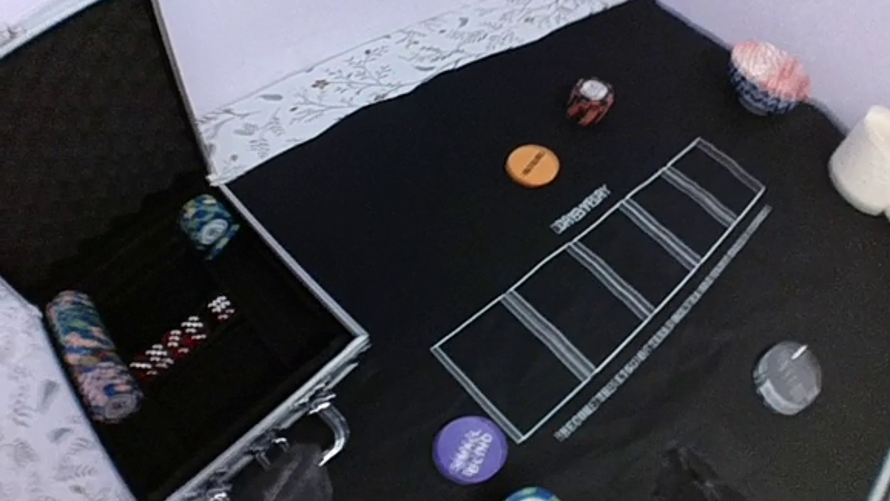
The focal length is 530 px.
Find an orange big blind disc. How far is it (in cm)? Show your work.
Position in the image: (532, 164)
Opposite edges: (506, 166), (559, 166)
Span in the image = 559 - 506 = 53 px
Physical span ≈ 5.1 cm
Depth = focal length · physical span / span in the image = 530 · 5.1 / 53 = 51.0 cm
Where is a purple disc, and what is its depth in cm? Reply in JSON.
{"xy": [471, 444], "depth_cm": 33.1}
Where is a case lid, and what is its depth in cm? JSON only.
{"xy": [97, 130], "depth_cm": 29.3}
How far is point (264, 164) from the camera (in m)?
0.473
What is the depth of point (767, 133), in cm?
58.7
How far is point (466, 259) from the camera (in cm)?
42.9
